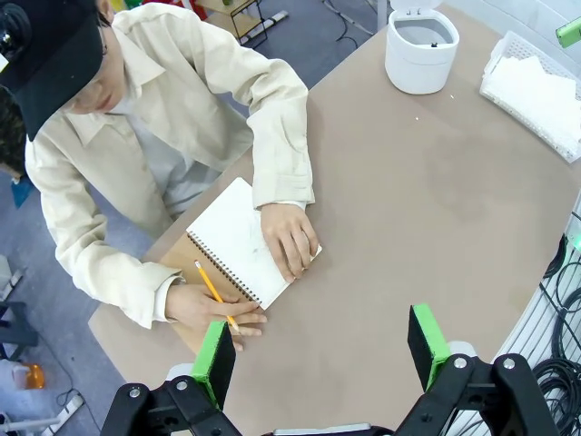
distance the surface at (x=182, y=297) to the surface at (x=533, y=401) (centimeters): 50.1
depth at the surface at (x=58, y=47) (centimeters): 22.5
depth at the surface at (x=140, y=352) (centimeters): 52.8
